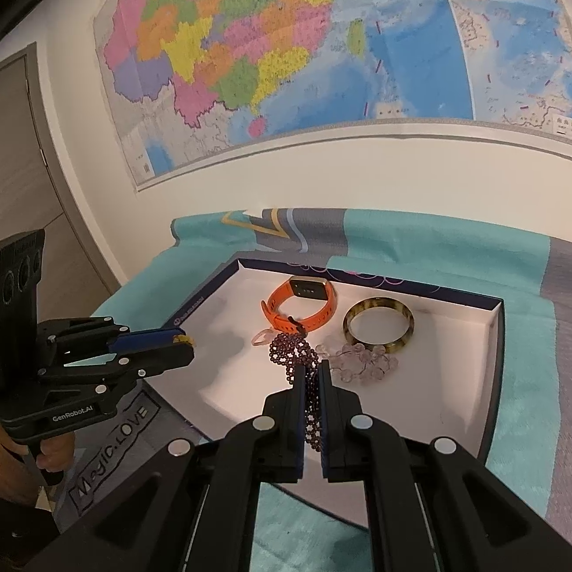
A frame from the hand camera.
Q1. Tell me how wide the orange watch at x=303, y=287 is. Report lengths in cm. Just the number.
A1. 6.8

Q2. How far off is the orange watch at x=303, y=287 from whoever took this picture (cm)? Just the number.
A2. 27.3

